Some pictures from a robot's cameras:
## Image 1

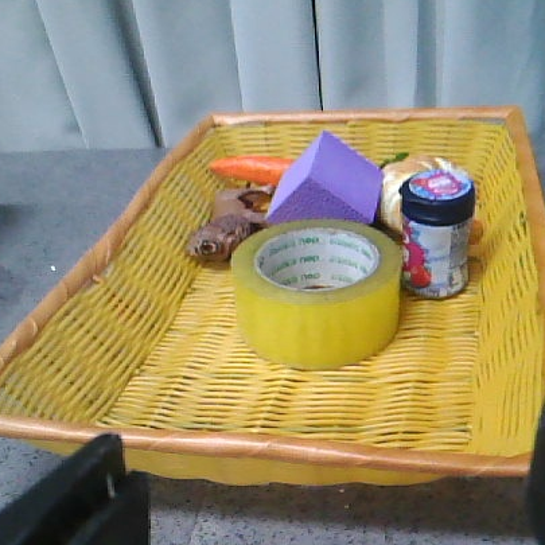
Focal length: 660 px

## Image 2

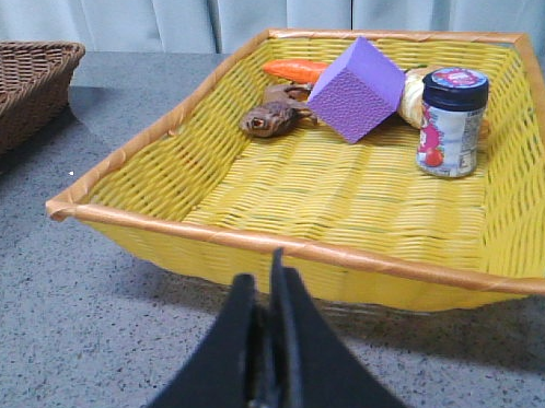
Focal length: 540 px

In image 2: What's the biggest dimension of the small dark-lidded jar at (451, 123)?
8.8 cm
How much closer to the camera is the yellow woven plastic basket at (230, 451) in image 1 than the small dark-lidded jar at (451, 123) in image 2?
12.6 cm
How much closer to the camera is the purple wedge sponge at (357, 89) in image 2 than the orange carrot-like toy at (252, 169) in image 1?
10.1 cm
